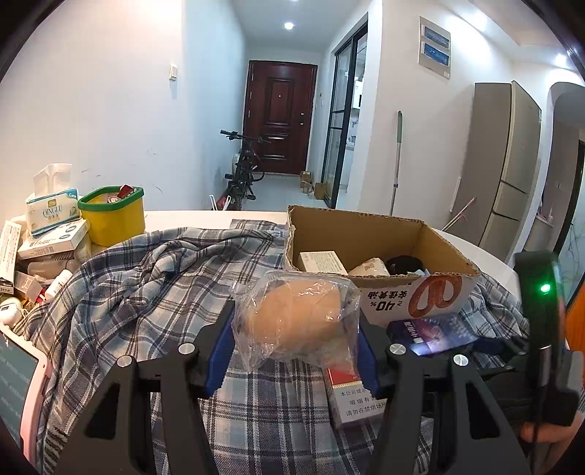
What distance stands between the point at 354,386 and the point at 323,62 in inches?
158.35

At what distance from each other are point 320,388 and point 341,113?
8.794 ft

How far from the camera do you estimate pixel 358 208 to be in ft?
5.19

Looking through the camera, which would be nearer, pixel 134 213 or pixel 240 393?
pixel 240 393

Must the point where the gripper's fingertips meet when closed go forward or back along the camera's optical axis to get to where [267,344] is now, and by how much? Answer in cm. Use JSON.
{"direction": "back", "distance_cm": 2.9}

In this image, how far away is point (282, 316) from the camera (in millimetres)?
103

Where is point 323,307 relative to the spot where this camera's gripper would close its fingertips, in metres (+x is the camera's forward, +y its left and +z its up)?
(-0.030, -0.015, 0.007)

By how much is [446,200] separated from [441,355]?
191.8cm

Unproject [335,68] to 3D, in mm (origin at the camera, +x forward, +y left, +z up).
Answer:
(2302, -586, 2423)

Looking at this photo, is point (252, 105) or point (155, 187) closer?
point (155, 187)

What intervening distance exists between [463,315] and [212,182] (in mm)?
2250

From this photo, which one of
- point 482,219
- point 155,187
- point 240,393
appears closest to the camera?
point 240,393

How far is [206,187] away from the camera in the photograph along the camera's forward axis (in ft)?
6.24

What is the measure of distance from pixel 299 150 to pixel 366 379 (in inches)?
163.42

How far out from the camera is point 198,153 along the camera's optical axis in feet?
5.19

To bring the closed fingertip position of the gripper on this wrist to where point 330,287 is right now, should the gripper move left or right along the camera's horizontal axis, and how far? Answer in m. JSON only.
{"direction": "right", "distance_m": 0.019}

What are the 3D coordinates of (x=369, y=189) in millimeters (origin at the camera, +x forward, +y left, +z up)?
(1509, -549, 413)

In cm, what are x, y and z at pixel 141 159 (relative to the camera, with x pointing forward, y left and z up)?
(79.9, 68.8, 39.8)

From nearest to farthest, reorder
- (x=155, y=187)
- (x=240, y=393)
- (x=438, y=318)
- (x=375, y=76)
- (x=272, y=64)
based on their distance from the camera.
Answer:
(x=240, y=393)
(x=438, y=318)
(x=155, y=187)
(x=375, y=76)
(x=272, y=64)

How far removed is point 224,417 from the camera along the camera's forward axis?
0.14m

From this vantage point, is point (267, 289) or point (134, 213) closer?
point (267, 289)

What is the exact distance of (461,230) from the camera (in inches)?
58.71

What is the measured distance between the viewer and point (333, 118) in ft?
8.27

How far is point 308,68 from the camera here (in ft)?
9.89

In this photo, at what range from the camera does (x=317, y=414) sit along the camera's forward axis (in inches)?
5.56

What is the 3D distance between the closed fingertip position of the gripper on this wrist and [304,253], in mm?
124

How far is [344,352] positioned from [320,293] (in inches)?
1.25
